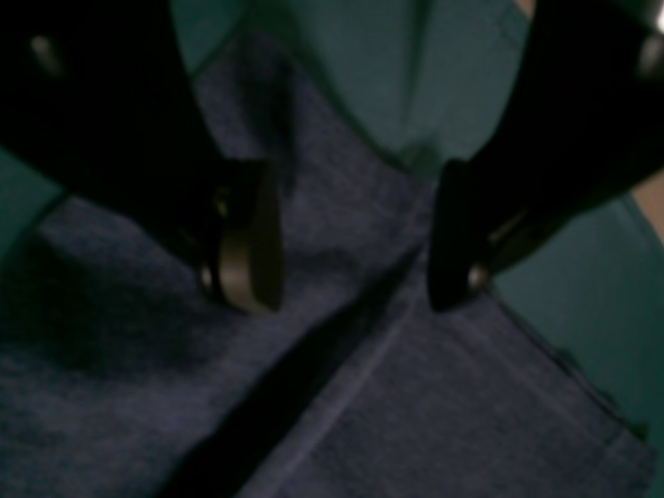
Which is the closer of the two, point (312, 78) or point (499, 48)?

point (312, 78)

Which is the closer of the two, point (321, 354) or point (447, 33)?

point (321, 354)

Which is the closer of the two, point (654, 447) or point (204, 348)?

point (204, 348)

